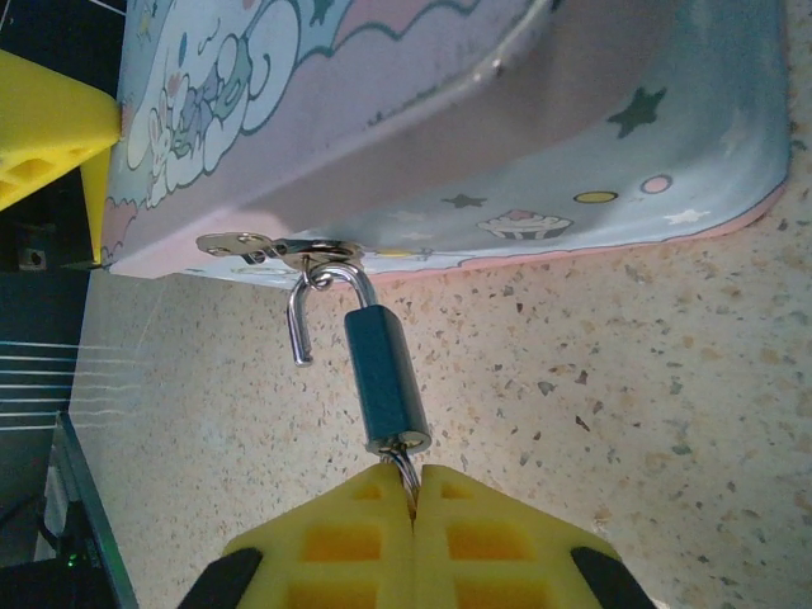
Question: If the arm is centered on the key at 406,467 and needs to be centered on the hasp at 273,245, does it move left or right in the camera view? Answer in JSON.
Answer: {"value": "left"}

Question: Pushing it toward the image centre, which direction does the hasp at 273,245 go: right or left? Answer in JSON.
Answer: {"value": "right"}

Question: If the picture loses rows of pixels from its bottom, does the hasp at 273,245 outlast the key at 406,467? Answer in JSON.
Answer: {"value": "yes"}

